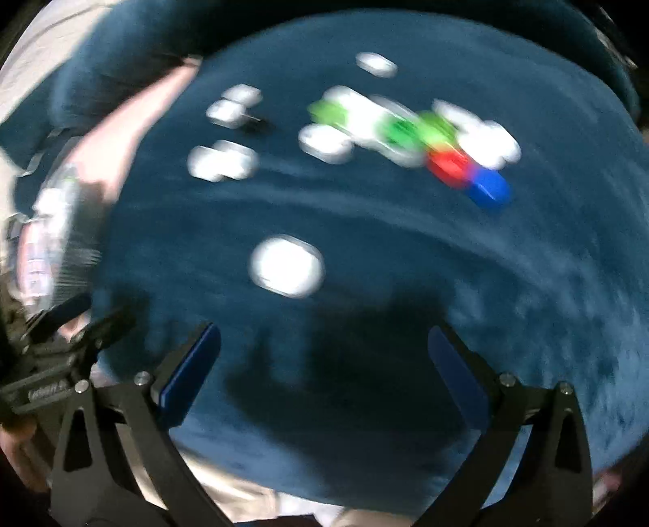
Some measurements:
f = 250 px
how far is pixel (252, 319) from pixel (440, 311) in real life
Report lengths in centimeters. around 13.1 centimeters
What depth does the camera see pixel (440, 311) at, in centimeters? around 14.7 centimeters
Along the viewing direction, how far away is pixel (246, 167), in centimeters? around 21.2 centimeters
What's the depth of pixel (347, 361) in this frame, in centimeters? around 15.2 centimeters
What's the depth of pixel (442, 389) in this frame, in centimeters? around 13.6 centimeters
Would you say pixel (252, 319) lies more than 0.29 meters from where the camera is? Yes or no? no
